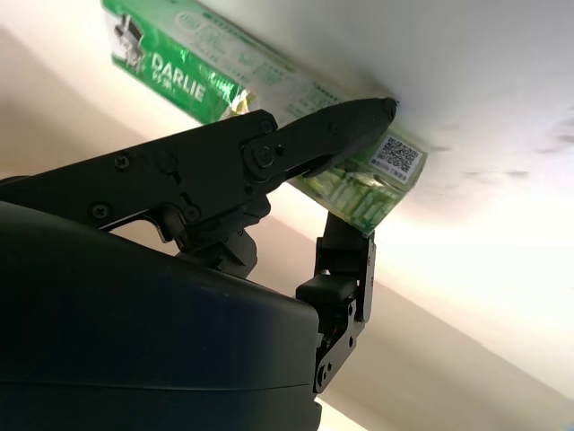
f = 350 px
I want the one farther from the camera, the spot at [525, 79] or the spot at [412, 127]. the spot at [412, 127]
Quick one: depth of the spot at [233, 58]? roughly 13.3 centimetres
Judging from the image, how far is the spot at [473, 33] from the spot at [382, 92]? roughly 3.9 centimetres
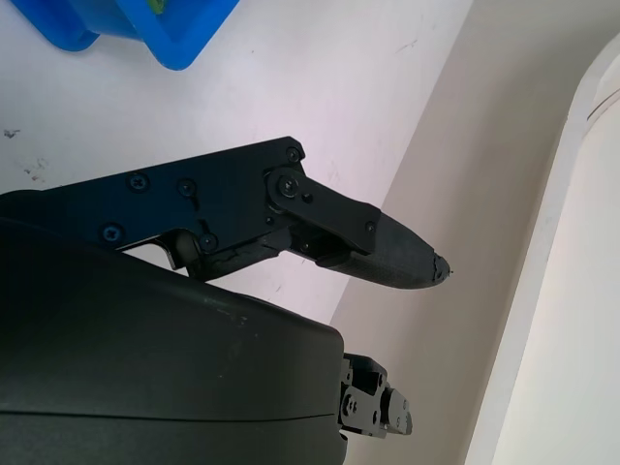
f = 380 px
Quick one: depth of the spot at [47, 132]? roughly 18.3 centimetres
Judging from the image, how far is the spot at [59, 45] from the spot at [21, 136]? roughly 4.6 centimetres
